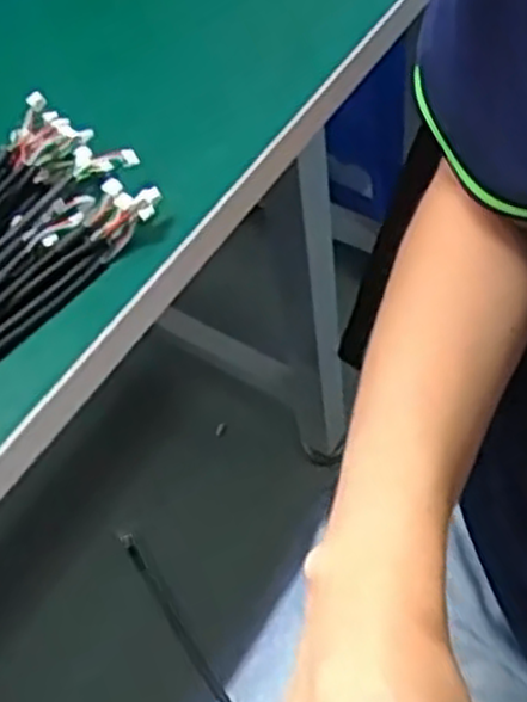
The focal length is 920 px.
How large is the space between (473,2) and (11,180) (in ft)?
0.63

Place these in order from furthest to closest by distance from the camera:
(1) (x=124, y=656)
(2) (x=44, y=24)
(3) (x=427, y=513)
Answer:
(1) (x=124, y=656) > (2) (x=44, y=24) > (3) (x=427, y=513)

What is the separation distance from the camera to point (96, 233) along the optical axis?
1.179 ft

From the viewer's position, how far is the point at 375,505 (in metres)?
0.31

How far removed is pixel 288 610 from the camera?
1.628 feet

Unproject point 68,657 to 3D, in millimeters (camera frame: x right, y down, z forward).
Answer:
(-231, 365, 1145)

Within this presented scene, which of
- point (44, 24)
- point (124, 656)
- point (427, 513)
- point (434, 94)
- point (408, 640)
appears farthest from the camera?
point (124, 656)

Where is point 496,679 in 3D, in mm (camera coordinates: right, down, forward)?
(119, 167, 472)

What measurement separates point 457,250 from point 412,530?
0.408 ft

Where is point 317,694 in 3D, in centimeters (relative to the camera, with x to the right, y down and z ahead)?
(1.6, 9.8, 27.1)

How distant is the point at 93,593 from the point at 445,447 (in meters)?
0.93

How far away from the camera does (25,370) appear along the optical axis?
13.35 inches

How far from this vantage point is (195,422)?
121.0 cm

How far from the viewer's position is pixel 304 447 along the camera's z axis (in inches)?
44.87

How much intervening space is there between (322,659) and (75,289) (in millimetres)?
164

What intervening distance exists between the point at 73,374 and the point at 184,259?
65 mm

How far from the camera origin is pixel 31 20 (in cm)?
50.2

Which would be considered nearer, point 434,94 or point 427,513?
point 427,513

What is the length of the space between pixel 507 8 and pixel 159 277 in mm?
160

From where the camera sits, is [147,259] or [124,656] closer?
[147,259]

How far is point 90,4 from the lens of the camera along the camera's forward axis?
0.51m

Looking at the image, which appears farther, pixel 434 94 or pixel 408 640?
pixel 434 94

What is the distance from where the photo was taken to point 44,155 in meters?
0.38
